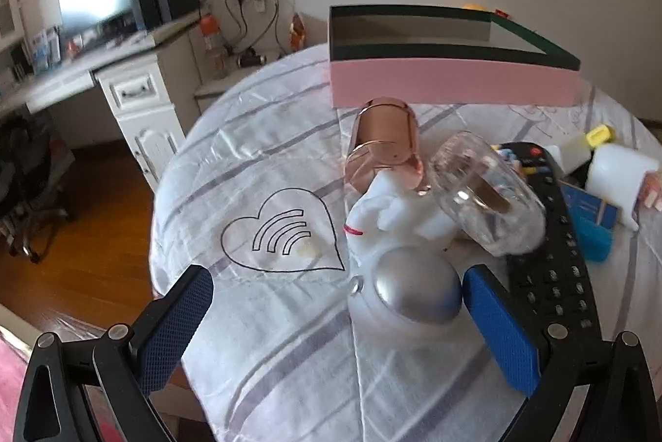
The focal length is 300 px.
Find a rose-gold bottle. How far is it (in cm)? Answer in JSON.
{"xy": [384, 139], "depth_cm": 16.5}
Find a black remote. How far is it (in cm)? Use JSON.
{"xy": [550, 278], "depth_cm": 10.5}
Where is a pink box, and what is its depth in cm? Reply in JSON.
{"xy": [408, 53], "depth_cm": 23.9}
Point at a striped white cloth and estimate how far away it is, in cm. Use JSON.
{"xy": [305, 407], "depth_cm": 9.5}
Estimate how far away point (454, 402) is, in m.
0.088
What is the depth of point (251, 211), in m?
0.175
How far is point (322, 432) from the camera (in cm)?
8.7
